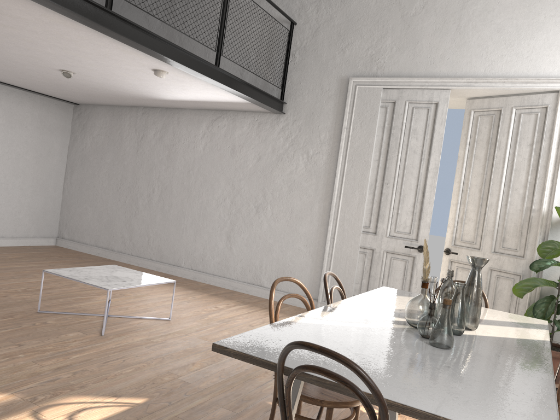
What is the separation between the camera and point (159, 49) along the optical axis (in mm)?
4336

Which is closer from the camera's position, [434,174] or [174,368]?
[174,368]

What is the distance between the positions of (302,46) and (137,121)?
2.95 metres

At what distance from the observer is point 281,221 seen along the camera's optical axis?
6.38 m

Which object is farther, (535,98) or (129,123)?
(129,123)

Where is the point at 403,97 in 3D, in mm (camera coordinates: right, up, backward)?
(1450, 1371, -5704)

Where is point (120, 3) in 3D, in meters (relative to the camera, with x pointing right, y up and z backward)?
(-2.61, 3.45, -7.93)

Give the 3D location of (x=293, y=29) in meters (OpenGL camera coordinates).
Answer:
(0.18, 2.43, -6.40)

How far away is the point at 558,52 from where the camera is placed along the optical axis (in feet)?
16.3

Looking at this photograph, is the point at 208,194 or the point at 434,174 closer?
the point at 434,174

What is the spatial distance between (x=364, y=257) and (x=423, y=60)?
94.1 inches

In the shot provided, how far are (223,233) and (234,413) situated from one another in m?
4.00

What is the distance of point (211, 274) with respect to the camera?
22.5 ft

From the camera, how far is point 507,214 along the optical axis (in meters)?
5.27

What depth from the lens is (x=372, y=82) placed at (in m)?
5.86

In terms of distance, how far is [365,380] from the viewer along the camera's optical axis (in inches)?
52.6

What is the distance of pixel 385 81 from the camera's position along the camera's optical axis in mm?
5778

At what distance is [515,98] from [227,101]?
11.0ft

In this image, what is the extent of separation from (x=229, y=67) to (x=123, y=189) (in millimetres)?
2603

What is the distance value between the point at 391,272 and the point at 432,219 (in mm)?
41943

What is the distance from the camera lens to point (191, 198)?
23.3 ft

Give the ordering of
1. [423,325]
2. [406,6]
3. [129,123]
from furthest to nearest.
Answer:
[129,123]
[406,6]
[423,325]

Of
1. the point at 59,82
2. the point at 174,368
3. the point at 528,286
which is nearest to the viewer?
the point at 174,368
